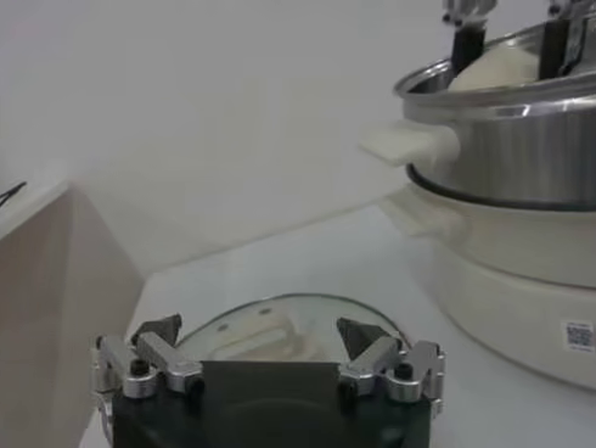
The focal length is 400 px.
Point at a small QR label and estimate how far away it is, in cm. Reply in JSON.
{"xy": [579, 331], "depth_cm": 25.4}
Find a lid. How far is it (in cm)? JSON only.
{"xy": [280, 329], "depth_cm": 36.1}
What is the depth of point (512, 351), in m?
0.303
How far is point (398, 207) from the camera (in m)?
0.335
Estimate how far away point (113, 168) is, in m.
0.646
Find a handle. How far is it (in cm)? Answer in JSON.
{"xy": [409, 141], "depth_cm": 27.6}
